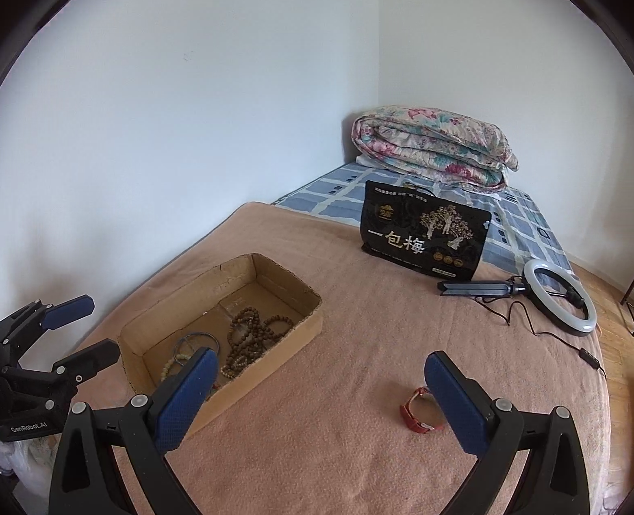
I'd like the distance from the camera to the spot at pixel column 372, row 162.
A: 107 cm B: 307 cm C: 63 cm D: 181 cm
A

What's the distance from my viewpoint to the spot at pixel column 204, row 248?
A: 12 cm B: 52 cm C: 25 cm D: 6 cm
B

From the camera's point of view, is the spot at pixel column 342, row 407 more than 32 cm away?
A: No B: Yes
A

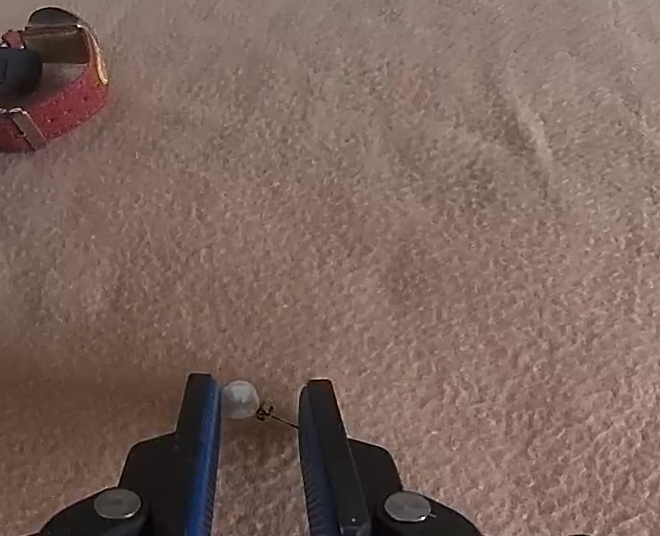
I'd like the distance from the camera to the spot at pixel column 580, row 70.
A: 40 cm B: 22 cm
B

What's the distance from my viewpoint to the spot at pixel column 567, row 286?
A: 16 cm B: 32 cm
A

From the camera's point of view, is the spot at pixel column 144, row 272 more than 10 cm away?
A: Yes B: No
A

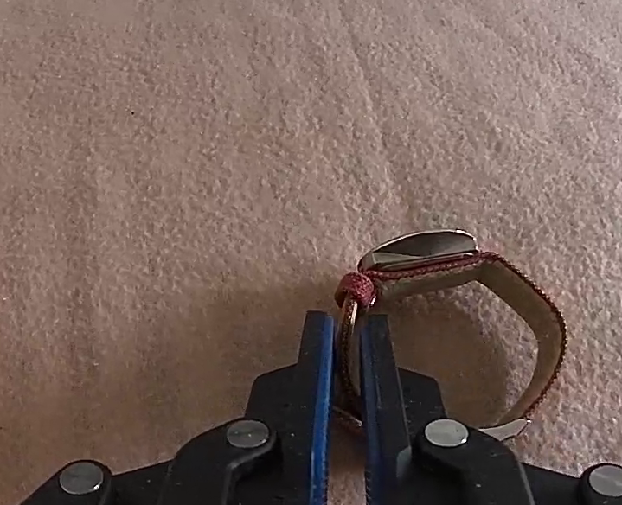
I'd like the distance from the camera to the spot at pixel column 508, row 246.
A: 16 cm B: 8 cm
A

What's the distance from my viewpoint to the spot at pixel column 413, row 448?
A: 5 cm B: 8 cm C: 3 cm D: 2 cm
B

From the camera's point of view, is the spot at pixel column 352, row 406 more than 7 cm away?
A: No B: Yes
B

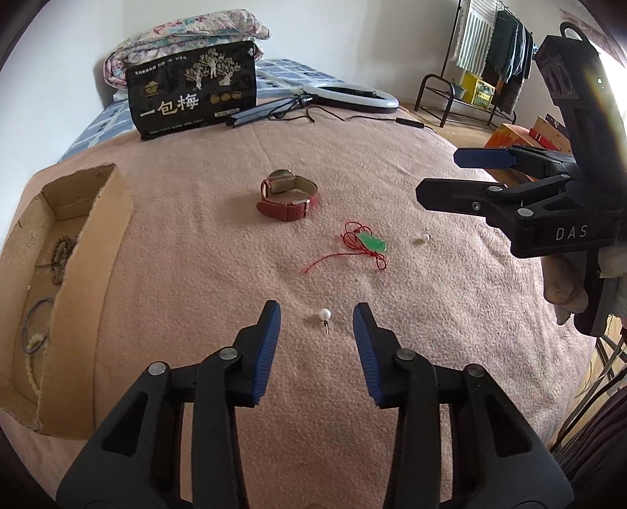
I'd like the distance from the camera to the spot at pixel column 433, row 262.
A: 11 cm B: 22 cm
B

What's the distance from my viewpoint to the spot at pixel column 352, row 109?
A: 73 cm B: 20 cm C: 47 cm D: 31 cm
C

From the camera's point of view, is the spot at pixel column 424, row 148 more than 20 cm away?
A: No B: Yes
B

